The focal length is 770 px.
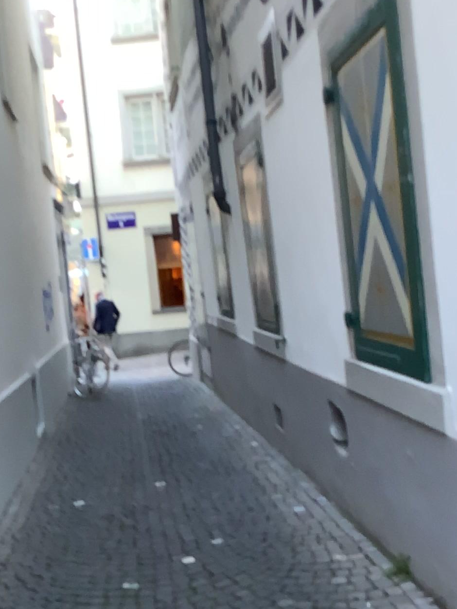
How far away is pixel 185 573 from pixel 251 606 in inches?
21.9

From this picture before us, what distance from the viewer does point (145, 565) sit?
387 cm

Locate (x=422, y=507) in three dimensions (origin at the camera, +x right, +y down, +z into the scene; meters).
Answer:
(0.80, 0.83, 3.16)

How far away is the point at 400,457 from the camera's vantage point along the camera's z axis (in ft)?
11.1

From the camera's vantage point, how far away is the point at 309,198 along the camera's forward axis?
4.48m

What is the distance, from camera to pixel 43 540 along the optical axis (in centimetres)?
437

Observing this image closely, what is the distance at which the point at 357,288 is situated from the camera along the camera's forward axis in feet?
12.5

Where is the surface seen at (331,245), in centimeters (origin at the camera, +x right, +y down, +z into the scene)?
(54, -31, 407)

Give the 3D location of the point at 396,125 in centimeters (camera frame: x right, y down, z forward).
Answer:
(65, -69, 301)

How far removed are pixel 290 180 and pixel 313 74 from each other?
0.88 metres

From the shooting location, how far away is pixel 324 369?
4.33 meters

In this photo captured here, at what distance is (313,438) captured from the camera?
491cm

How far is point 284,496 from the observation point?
483 centimetres

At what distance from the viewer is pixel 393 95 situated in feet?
9.86
